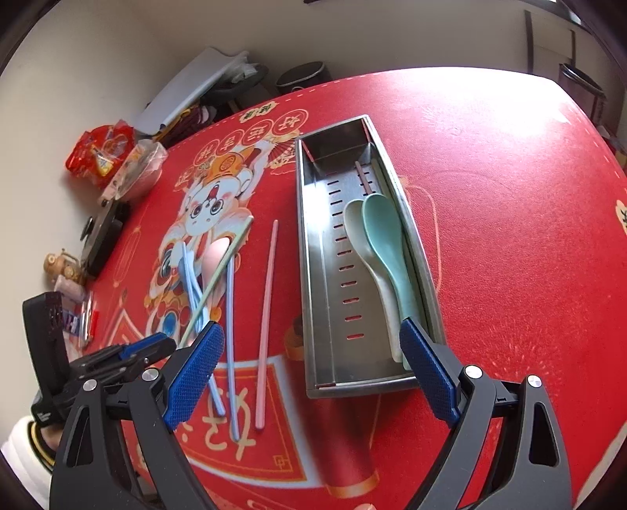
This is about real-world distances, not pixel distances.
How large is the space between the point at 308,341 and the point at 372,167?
0.203 m

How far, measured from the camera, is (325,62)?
0.862 metres

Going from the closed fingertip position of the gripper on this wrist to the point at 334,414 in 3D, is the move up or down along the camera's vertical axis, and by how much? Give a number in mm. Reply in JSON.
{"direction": "down", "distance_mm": 89}

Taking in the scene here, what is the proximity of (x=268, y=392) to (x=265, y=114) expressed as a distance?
19.42 inches

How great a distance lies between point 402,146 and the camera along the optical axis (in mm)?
257

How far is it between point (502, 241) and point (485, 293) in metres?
0.054

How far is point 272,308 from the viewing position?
0.234 meters

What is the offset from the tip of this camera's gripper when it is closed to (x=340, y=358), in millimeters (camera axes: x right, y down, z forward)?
(24, 43, 57)

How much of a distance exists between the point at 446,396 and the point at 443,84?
447 mm

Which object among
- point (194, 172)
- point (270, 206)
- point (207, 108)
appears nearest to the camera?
point (270, 206)

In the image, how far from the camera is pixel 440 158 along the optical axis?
0.228m

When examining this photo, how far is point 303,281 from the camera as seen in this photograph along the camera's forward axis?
185 mm

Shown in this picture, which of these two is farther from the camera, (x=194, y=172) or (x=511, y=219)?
(x=194, y=172)

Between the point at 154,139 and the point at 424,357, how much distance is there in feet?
3.357

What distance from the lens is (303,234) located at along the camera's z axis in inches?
8.06

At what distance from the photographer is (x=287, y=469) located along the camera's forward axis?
0.156 m

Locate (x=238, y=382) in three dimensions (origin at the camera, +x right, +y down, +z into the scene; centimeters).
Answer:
(-7.0, 12.1, 21.2)

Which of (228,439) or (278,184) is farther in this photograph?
(278,184)

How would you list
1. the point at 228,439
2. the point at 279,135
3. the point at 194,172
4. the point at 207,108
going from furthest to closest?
the point at 207,108, the point at 194,172, the point at 279,135, the point at 228,439

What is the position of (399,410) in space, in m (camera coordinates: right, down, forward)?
(0.069, 0.114, 0.150)

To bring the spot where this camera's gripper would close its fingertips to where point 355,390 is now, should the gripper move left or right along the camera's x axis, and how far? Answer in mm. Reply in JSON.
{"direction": "right", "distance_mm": 28}

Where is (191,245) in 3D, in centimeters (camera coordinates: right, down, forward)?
(-17.8, -2.2, 33.6)

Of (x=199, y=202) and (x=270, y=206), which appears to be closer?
(x=270, y=206)

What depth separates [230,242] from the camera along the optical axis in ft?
0.984

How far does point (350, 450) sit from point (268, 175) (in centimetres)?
34.2

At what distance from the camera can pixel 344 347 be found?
0.620 ft

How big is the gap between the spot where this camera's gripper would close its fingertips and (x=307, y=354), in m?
0.042
